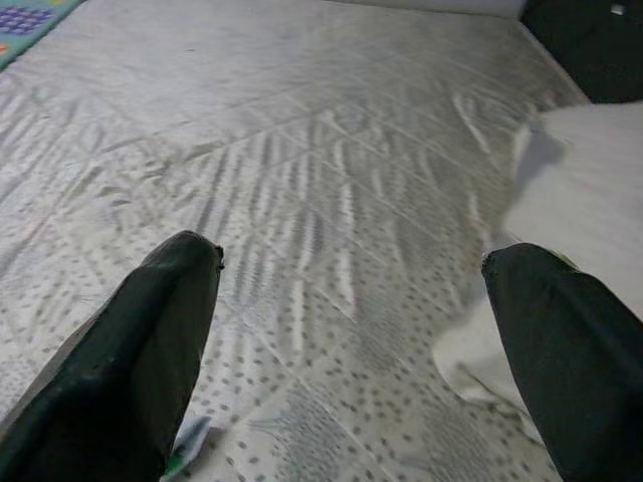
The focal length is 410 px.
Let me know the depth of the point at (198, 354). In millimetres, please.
88 millimetres.
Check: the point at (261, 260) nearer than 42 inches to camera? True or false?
True.
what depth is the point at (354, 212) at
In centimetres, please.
60.0 centimetres.
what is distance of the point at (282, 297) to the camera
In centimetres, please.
48.8 centimetres.
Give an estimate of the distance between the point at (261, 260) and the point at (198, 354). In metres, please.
0.439 metres.
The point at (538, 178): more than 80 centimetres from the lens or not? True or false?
False.
